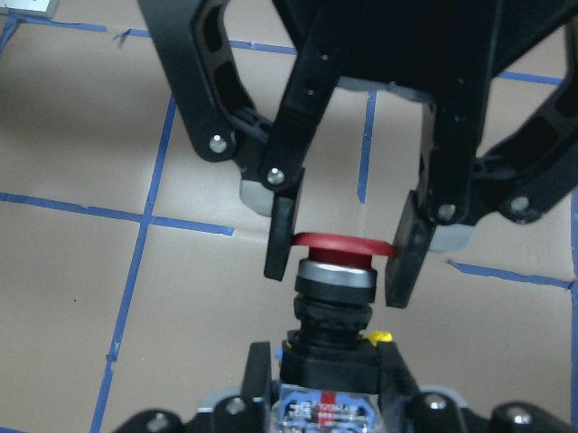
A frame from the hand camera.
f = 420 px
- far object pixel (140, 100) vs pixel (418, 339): pixel (140, 100)
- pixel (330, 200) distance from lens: 48.1 cm
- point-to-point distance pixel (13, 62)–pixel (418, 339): 60.1 cm
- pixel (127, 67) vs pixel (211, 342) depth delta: 8.5 cm
